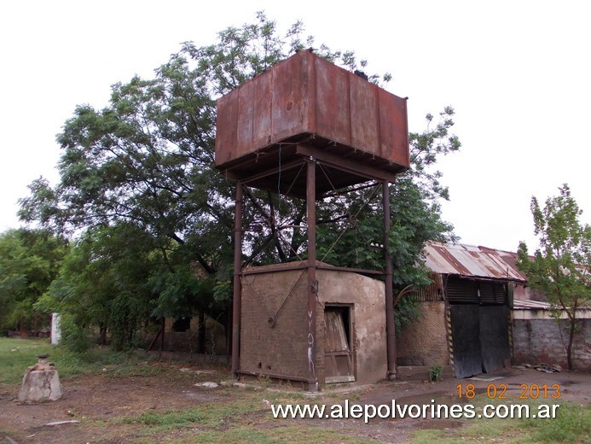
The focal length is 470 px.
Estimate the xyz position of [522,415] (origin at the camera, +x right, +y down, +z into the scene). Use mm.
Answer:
(4096, 3487, 8422)

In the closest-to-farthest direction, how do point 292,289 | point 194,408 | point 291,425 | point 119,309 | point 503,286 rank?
point 291,425
point 194,408
point 292,289
point 503,286
point 119,309

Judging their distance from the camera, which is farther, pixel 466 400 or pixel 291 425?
pixel 466 400

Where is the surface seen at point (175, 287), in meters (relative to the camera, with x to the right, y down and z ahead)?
(-4.54, 2.46, 17.61)

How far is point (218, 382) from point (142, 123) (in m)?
10.0

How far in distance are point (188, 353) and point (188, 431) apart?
1354 centimetres

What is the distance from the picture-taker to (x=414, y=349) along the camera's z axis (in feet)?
52.8

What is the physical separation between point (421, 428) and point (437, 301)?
815 cm

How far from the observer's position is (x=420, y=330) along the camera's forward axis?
52.6ft

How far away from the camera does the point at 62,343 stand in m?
23.0

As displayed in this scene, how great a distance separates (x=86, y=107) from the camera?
17359mm

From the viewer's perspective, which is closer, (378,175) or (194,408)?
(194,408)

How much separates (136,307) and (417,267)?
14.3m

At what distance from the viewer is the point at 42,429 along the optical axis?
26.6ft

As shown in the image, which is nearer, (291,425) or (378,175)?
(291,425)

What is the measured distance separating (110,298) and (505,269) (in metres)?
20.7

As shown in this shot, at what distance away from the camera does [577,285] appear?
1586cm

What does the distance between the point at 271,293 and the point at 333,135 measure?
4.76 metres

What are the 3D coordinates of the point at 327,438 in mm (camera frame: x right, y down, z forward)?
(487, 3338, 7203)

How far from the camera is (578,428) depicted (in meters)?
6.87

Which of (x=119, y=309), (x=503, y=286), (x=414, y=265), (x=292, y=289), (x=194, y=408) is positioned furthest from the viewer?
(x=119, y=309)

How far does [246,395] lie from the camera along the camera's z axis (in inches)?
448

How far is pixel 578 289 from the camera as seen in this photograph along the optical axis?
51.6 feet
